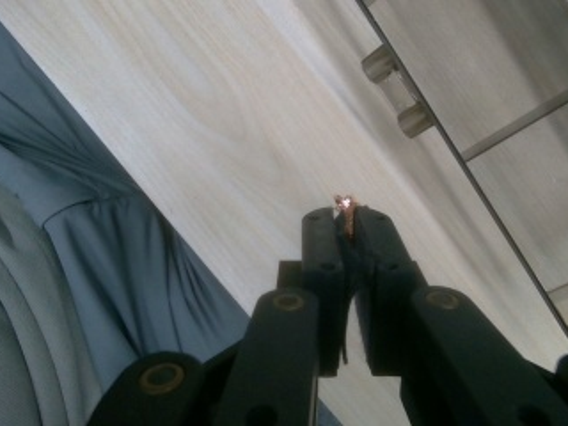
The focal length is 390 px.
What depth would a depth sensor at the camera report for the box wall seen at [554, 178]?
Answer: 0.175 metres
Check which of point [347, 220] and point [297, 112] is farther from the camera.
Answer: Point [297, 112]
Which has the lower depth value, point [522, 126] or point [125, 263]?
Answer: Point [522, 126]
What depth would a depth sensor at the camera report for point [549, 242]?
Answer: 0.182 metres
